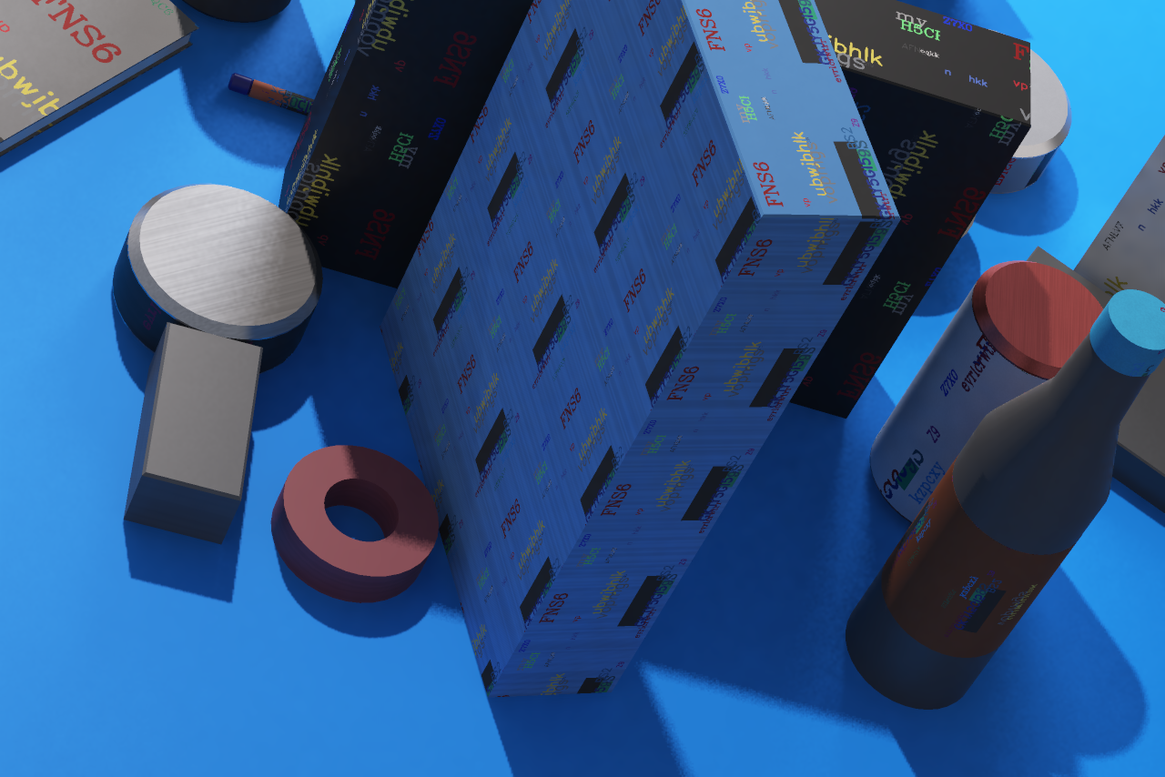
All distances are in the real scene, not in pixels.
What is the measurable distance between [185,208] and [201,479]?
5.58 inches

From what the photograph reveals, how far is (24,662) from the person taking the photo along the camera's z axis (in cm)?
147.9

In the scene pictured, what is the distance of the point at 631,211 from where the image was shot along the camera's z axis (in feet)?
4.655

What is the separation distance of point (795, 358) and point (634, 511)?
0.101 m

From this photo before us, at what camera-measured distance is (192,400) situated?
5.073ft

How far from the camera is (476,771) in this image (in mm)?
1520

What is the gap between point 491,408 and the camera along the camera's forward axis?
1539 millimetres

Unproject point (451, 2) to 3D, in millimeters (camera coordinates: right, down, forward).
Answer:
(-53, -156, 1536)

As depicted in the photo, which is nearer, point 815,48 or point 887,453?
point 815,48

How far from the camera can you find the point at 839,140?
136.0 cm

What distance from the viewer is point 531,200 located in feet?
4.929

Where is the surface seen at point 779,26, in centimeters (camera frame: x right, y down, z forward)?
(7.2, -13.2, 138.7)

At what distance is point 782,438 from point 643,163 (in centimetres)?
30.8

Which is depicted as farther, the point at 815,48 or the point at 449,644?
the point at 449,644

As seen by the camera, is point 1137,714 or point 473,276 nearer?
point 473,276

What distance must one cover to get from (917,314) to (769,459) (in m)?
0.133

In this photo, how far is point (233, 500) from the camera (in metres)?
1.524
